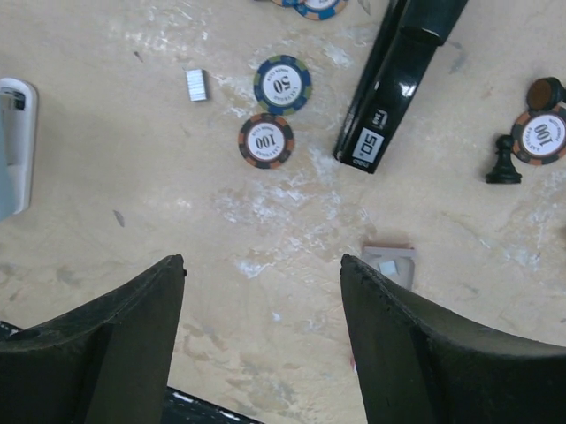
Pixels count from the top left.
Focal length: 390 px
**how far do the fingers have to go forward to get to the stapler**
~4.8 inches

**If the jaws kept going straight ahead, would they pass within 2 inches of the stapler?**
Nope

